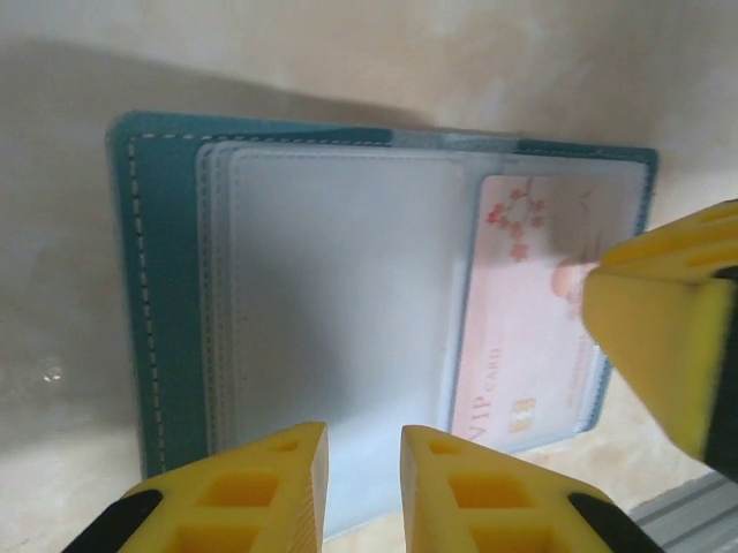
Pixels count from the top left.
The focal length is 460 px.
the pale pinkish-white credit card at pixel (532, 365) approach depth from the fingertips (centimeters): 4.6
L/R of the pale pinkish-white credit card w.r.t. gripper: right
